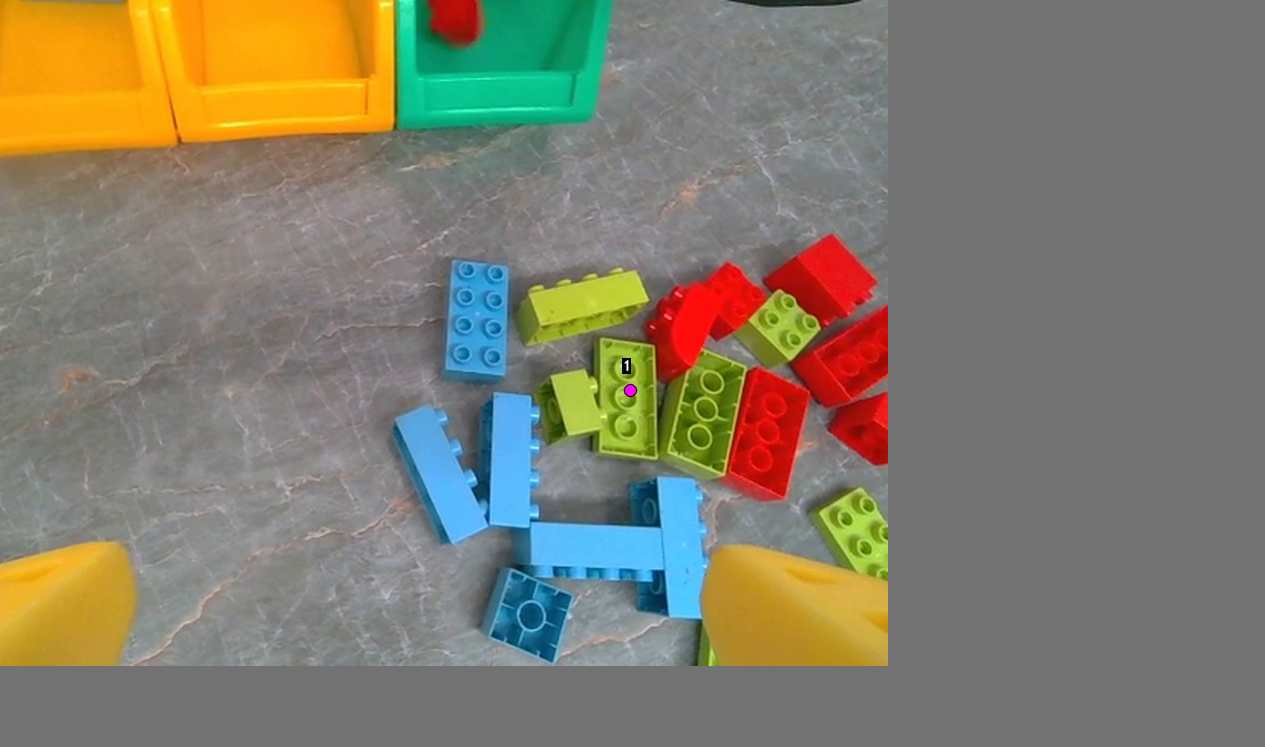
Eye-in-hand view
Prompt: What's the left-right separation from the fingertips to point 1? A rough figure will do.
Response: right by 12 centimeters

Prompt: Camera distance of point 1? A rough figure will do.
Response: 33 centimeters

